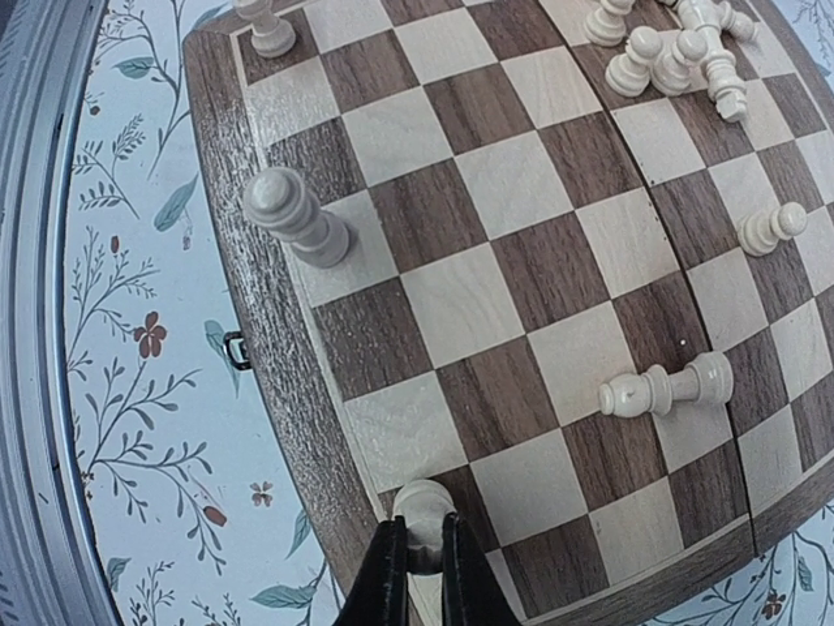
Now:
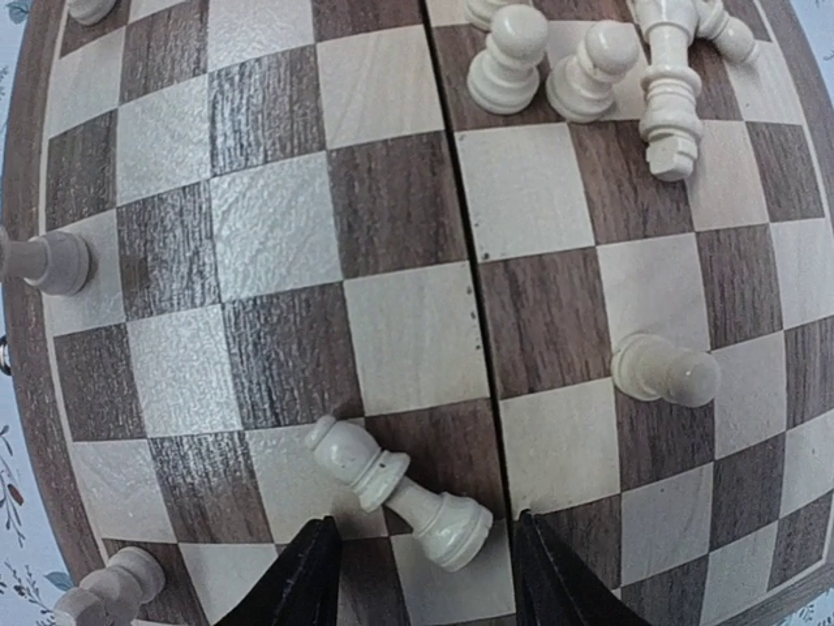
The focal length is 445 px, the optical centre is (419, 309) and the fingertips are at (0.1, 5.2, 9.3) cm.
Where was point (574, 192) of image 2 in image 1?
[685, 138]
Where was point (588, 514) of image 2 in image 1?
[756, 344]
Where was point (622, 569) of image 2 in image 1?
[786, 386]
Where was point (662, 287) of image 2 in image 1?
[749, 187]
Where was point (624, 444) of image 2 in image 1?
[761, 290]
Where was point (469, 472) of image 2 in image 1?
[683, 325]
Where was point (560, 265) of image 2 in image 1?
[692, 182]
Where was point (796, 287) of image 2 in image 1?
[823, 176]
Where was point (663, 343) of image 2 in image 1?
[765, 212]
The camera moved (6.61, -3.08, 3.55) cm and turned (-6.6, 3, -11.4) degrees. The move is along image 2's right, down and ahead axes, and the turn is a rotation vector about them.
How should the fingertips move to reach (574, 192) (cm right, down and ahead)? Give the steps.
In image 1: (685, 138)
Lens distortion: too large to triangulate
Estimated depth: about 9.7 cm
Right of the camera: about 3.6 cm
Down from the camera: about -2.7 cm
From the fingertips = (right, down, depth) - fingertips = (3.6, -2.7, 9.7) - (0.1, 5.2, 9.3) = (3.5, -7.9, 0.4) cm
Between the fingers? no
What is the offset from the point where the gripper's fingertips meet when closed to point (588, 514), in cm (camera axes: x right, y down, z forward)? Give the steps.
In image 1: (756, 344)
Lens distortion: significant, but it mostly cancels in the depth
Corrected for the turn = (756, 344) rotated by (6.6, -3, 11.4) degrees = (710, 353)
Shift in y = 353 - 514 = -161 px
Pixels from centre = 353 - 309 = 44 px
Depth = (focal length * move down - pixels from centre * move ahead) / shift = (445 * (-3.08) - 44 * 3.55) / (-161) = (-1370.6 - 156.2) / (-161) = -1526.8 / (-161) = 9.5 cm
Right of the camera: about 4.1 cm
Down from the camera: about 5.0 cm
From the fingertips = (right, down, depth) - fingertips = (4.1, 5.0, 9.5) - (0.1, 5.2, 9.3) = (4.0, -0.2, 0.2) cm
Between the fingers? maybe
